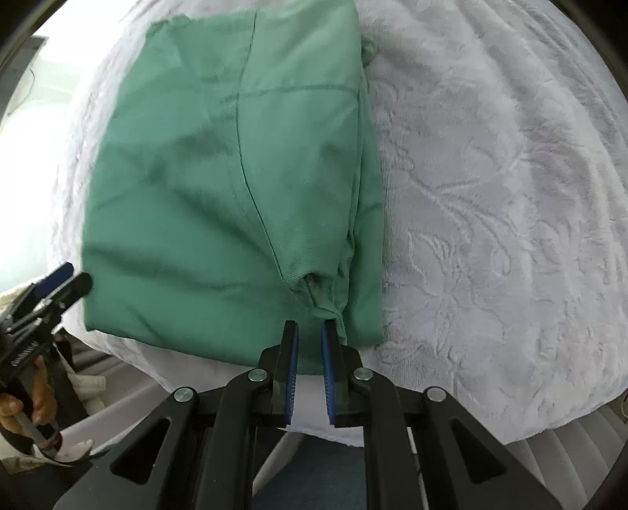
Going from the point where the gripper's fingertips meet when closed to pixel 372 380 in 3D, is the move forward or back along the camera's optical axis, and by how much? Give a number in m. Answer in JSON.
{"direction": "back", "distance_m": 0.054}

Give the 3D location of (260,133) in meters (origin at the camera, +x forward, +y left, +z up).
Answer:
(0.125, 0.029, 0.078)

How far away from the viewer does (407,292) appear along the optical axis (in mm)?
145

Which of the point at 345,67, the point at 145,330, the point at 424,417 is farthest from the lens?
the point at 145,330

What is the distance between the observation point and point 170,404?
0.060m

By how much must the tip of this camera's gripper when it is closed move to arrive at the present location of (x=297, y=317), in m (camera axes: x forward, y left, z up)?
(0.008, 0.008, 0.007)

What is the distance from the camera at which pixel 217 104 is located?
134 millimetres

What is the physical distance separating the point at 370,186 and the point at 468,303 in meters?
0.099

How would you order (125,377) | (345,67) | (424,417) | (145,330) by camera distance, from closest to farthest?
(424,417), (345,67), (145,330), (125,377)

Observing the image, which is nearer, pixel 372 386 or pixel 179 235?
pixel 372 386

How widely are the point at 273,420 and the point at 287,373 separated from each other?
1.9cm

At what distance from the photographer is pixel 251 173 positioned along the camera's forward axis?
0.126 m

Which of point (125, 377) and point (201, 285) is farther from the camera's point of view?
point (125, 377)

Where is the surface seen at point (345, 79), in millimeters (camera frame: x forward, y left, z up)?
(110, -21, 110)

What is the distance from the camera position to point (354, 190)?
129mm

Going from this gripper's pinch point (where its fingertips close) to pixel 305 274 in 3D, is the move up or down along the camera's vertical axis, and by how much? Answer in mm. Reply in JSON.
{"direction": "up", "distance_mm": 33}

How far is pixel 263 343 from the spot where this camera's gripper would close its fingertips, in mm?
33

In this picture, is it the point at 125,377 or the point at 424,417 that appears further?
the point at 125,377

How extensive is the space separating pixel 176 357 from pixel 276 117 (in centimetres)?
21.3

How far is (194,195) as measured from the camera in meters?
0.140

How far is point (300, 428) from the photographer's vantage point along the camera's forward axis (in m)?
0.165

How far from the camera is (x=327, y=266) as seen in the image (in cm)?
11.6

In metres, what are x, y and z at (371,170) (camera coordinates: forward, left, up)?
(0.135, -0.037, 0.058)

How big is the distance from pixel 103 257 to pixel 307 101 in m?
0.189

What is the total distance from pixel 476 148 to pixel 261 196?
14.7cm

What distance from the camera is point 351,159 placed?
12.4 cm
